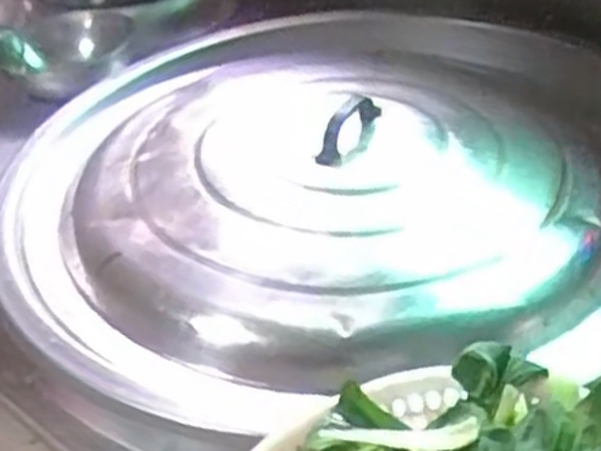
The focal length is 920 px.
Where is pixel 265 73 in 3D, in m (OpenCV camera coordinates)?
(-0.044, -0.194, 1.182)

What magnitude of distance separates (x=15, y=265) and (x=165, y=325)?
0.606 feet

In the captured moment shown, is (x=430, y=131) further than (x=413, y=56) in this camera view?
No

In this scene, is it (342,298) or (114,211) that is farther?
(114,211)

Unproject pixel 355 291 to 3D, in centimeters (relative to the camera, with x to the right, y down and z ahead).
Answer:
(4.9, 5.9, 82.0)

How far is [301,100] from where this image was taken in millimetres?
1122

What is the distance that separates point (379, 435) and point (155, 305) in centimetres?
30.9

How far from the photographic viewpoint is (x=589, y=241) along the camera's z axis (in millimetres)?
942

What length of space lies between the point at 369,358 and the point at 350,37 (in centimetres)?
61.2

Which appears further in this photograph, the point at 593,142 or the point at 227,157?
the point at 227,157

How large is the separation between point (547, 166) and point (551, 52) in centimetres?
21.2

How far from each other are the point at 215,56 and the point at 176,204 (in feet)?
1.291

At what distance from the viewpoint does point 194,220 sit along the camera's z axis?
0.929 metres

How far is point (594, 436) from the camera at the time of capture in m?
0.596

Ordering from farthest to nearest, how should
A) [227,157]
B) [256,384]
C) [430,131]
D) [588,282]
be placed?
[227,157] → [430,131] → [588,282] → [256,384]

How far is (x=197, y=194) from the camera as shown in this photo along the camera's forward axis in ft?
3.124

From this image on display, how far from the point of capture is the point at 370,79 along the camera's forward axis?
1.145 meters

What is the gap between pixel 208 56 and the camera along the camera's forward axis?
1276mm

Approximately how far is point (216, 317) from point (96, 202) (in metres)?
0.214

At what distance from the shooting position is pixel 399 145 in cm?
104.1

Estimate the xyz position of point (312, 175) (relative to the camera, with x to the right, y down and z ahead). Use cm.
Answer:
(1.4, -5.8, 108.6)

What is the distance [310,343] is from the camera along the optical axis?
814 mm

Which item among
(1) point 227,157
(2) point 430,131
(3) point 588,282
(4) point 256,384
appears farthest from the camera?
(1) point 227,157
